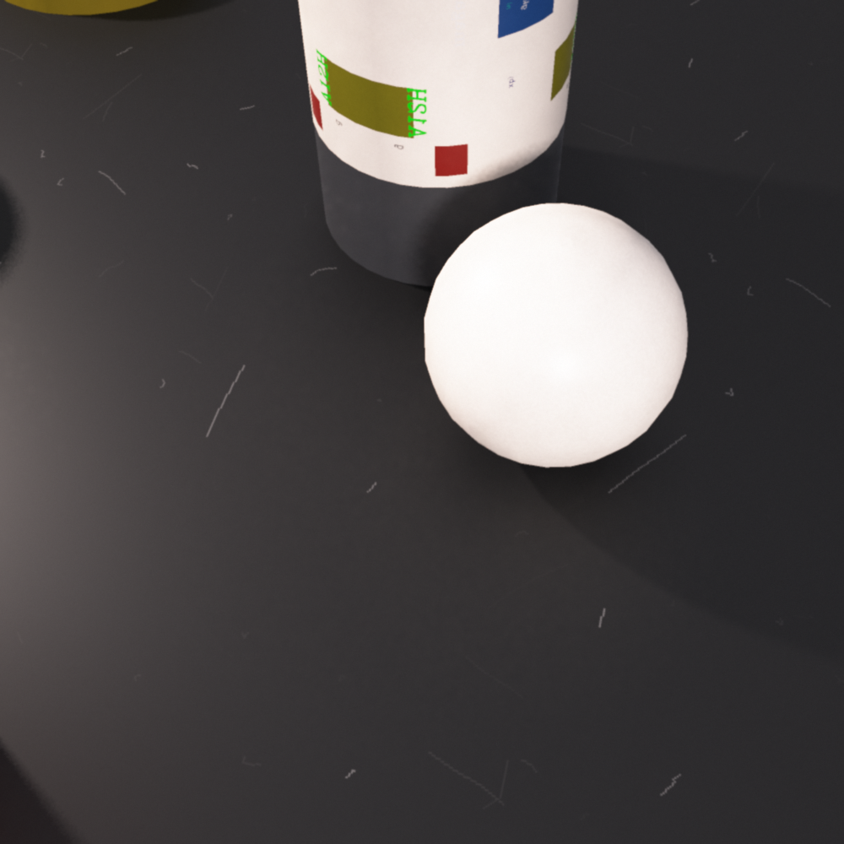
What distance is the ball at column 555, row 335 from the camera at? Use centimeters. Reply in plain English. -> I'd say 24.5 centimetres.
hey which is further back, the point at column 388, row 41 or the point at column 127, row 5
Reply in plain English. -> The point at column 127, row 5, it's more distant.
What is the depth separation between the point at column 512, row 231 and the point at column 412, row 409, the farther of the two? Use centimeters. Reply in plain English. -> My estimate is 4.9 centimetres.
